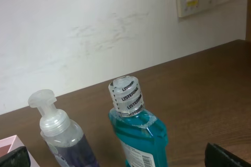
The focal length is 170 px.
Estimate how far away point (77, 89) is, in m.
0.635
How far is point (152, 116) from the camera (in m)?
0.174
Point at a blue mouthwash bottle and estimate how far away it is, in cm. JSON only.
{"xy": [140, 141], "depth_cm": 17.4}
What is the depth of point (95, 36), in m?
0.559
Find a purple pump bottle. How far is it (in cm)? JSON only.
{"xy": [67, 143], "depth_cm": 23.4}
